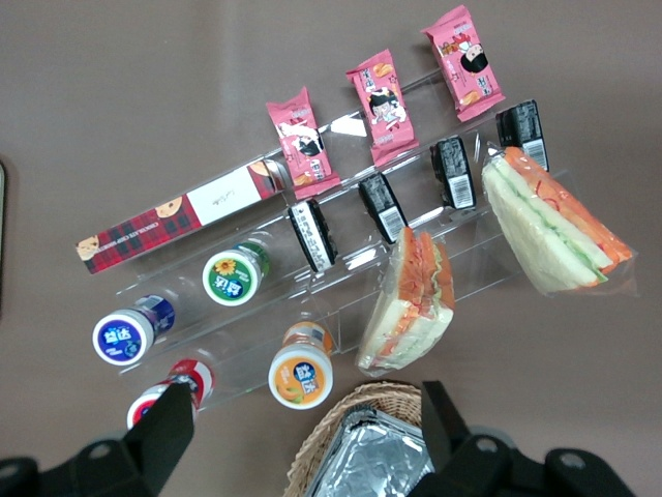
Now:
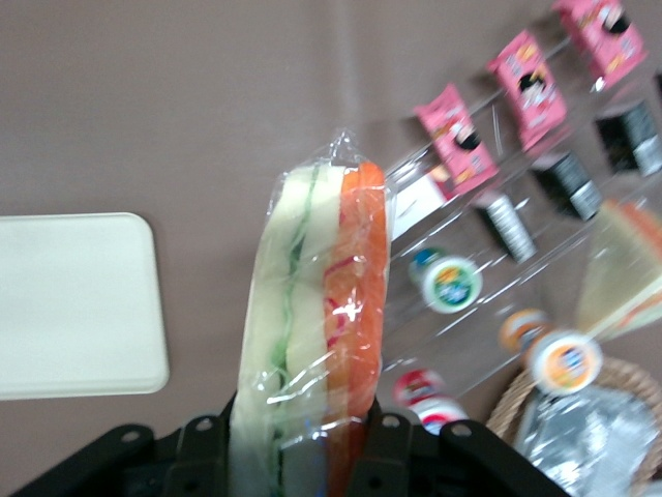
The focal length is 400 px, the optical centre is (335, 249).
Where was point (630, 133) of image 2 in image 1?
[444, 165]
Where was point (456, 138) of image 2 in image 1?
[300, 140]
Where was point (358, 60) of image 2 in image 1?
[236, 48]
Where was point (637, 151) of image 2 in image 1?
[449, 184]
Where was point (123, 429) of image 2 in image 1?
on the gripper
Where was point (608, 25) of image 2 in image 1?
[466, 60]
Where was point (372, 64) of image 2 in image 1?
[249, 55]
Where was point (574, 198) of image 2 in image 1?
[380, 218]
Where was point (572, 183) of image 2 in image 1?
[378, 202]
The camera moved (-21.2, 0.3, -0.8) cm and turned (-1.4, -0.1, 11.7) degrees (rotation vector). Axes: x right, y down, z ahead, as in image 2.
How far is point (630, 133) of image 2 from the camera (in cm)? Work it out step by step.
Same point in image 1: (444, 165)
Lens distortion: small
With the camera's turn undone = (444, 165) rotated by (1.4, 0.1, -11.7) degrees = (425, 134)
Disparity in x = 425 − 630 = -205 px
Pixels from centre = 425 − 335 = 90 px
Depth = (focal length × move right − pixels from centre × move ahead) / disparity = (400 × (-21.2) − 90 × (-0.8)) / (-205) = (-8480 − (-72)) / (-205) = -8408 / (-205) = 41.0 cm
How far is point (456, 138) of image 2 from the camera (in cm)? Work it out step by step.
Same point in image 1: (300, 140)
Lens distortion: small
With the camera's turn undone = (300, 140) rotated by (1.4, 0.1, -11.7) degrees = (278, 139)
Disparity in x = 278 − 456 = -178 px
Pixels from centre = 278 − 335 = -57 px
Depth = (focal length × move right − pixels from centre × move ahead) / disparity = (400 × (-21.2) − (-57) × (-0.8)) / (-178) = (-8480 − 45.6) / (-178) = -8525.6 / (-178) = 47.9 cm
